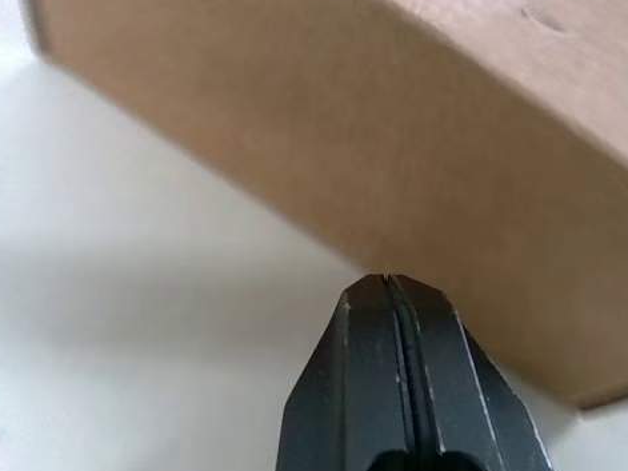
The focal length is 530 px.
the depth at the spot at pixel 190,408? About 93 millimeters.
How far from the camera would you say the spot at pixel 322,219 is? About 108 millimeters.
Give the 3D distance separating the spot at pixel 215,383 and the spot at pixel 322,219. About 38 millimeters.
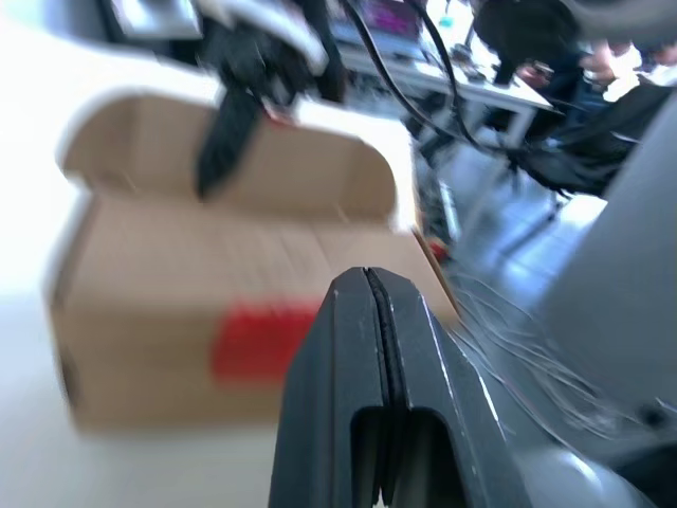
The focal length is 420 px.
the depth at the spot at pixel 69,394? About 169 millimeters.
How far from the camera would you say the spot at pixel 407,341 is? About 64 millimeters.
Give the 3D distance separating the spot at pixel 401,492 and the spot at pixel 441,352. About 22 millimeters.
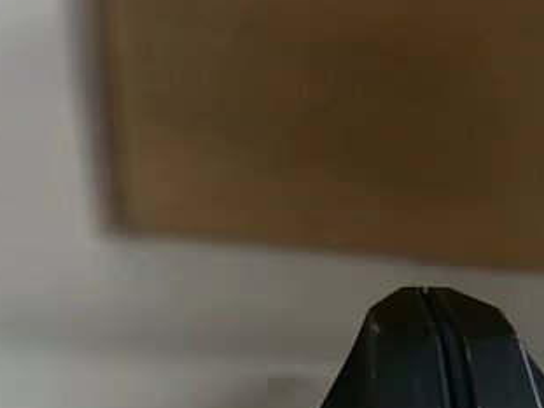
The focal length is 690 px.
the depth at the spot at pixel 408,352? About 69 millimeters.
How far from the camera would you say the spot at pixel 121,123 is? About 111 millimeters.
Give the 3D distance separating the spot at pixel 478,337 and the spot at pixel 408,352. About 8 millimeters.
